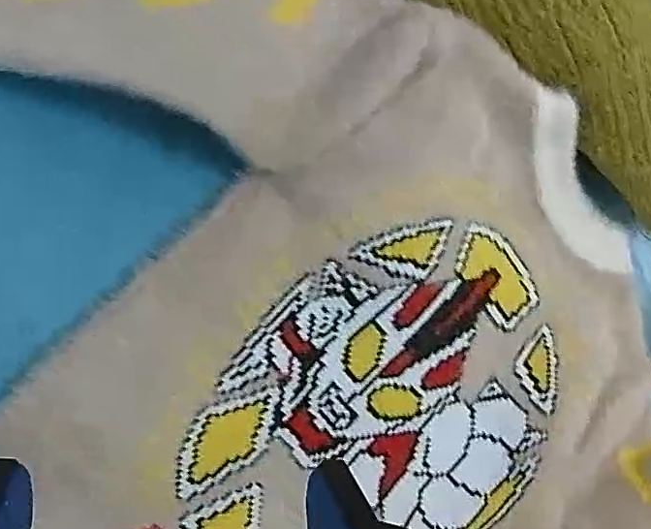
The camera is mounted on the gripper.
Judging by eye, point (x=488, y=181) is 34.6cm from the camera.
In this photo, of point (x=427, y=174) and point (x=76, y=517), the more distant one is point (x=427, y=174).
Point (x=512, y=421) has a depth from the camera of 34.5cm.
Point (x=296, y=125) is at a depth of 30.3cm.
As the crow flies, point (x=580, y=365) to point (x=76, y=517) is 31.8cm.
The range from the camera to point (x=580, y=365) is 36.8cm.
